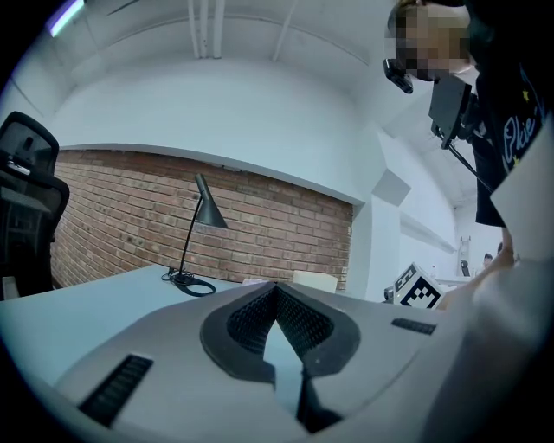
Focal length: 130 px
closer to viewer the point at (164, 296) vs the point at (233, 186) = the point at (164, 296)
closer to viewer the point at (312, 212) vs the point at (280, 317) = the point at (280, 317)
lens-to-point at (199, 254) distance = 65.3 cm
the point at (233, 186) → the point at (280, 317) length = 77.3 cm
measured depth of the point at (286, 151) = 74.5 cm
